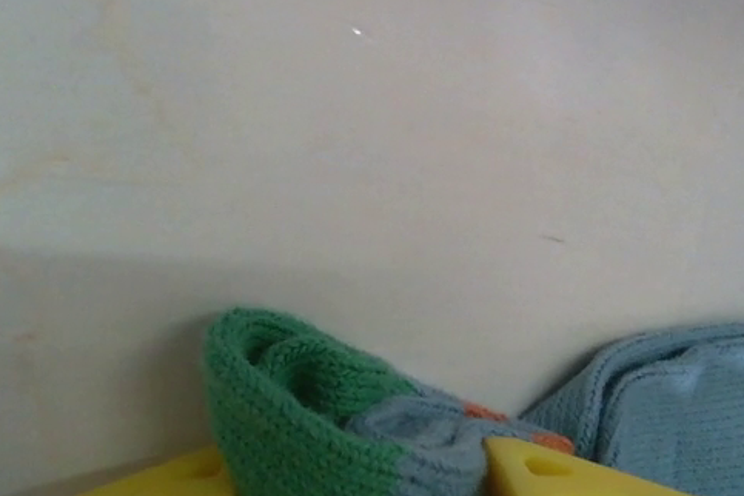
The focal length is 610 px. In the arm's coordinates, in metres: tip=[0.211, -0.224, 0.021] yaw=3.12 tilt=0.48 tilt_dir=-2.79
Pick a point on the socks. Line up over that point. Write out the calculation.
Socks: pixel (281, 392)
Where the gripper would land: (375, 469)
Gap right in the picture ~ -0.016 m
Gap up in the picture ~ 0.023 m
Picture right, in the arm's axes = (cos(yaw), sin(yaw)) = (cos(3.12), sin(3.12)) = (-1.000, 0.022)
Picture up, in the arm's axes = (-sin(yaw), cos(yaw)) = (-0.022, -1.000)
Move = gap right * picture right + gap up * picture up = -0.016 * (-1.000, 0.022) + 0.023 * (-0.022, -1.000) = (0.015, -0.023) m
New position = tip + move = (0.211, -0.224) + (0.015, -0.023) = (0.226, -0.247) m
Length of the move = sqrt(0.015**2 + (-0.023)**2) = 0.027 m
Lined up to begin with (within 0.02 m)? 0.027 >= 0.02, so no
